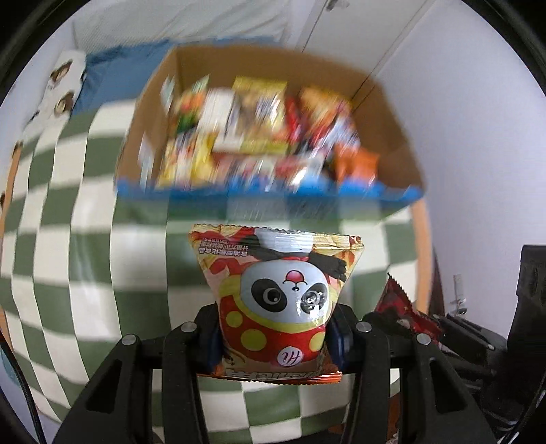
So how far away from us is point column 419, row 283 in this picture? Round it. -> 31 cm
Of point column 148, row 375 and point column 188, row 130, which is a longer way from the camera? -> Point column 188, row 130
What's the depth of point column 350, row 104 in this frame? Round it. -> 33 cm
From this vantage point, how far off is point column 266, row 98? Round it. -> 31 cm
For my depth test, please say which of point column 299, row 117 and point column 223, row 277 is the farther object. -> Point column 299, row 117
